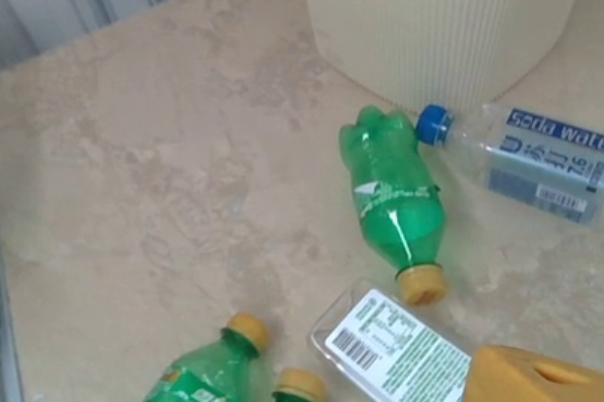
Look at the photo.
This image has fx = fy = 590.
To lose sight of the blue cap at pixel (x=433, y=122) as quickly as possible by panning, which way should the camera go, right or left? left
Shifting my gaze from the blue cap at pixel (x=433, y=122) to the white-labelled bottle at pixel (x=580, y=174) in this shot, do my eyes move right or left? right
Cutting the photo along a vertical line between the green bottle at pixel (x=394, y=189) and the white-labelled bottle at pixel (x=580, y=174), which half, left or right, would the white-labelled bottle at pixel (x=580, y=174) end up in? right
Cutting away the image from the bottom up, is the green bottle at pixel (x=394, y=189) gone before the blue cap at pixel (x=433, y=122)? yes
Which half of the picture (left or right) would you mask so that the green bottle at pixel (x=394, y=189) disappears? right
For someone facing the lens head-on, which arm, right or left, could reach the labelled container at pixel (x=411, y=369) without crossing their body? left
